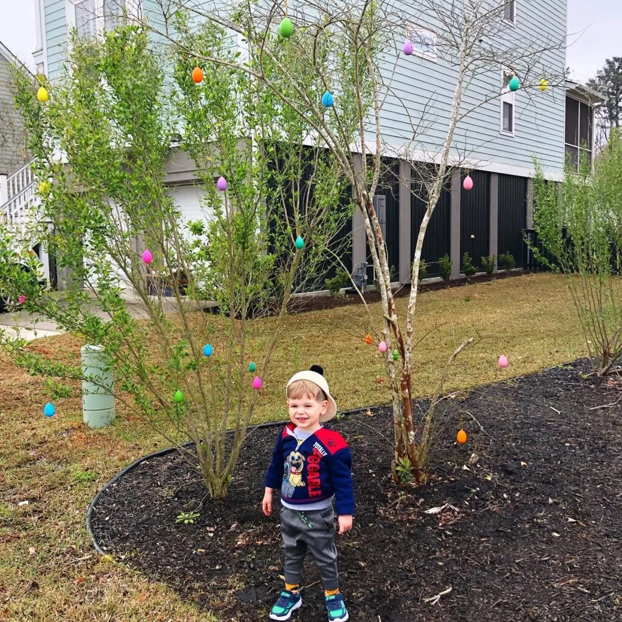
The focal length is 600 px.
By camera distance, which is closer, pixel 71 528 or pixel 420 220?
pixel 71 528

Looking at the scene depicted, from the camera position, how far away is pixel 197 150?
3475 millimetres

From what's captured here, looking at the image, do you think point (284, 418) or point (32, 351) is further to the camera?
point (32, 351)

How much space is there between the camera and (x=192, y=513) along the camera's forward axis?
3348mm

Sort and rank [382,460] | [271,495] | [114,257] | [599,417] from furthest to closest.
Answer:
[599,417]
[382,460]
[114,257]
[271,495]

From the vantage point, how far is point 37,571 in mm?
2889

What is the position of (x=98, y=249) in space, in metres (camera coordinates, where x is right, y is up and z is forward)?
(-1.12, 0.32, 3.13)

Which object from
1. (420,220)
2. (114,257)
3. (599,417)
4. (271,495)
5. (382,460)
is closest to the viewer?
(271,495)

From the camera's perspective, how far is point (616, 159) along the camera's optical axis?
20.7 ft

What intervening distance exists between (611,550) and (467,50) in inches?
114

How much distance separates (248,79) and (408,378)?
208 centimetres

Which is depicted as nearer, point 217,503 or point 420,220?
point 217,503

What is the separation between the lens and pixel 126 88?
3.11 m

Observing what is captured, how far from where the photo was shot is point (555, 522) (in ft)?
10.3

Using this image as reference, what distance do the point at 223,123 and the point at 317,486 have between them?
202 centimetres

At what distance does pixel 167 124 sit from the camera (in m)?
3.49

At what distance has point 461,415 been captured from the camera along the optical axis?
15.6 feet

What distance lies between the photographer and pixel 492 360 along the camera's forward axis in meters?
7.10

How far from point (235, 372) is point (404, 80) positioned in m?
10.9

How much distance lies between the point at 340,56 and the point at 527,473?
3079 mm

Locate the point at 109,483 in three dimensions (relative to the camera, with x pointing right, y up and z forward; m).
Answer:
(-1.29, -1.10, 3.81)

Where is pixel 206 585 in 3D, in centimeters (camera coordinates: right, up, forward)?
(-47, -125, 271)

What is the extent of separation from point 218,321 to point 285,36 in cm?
212
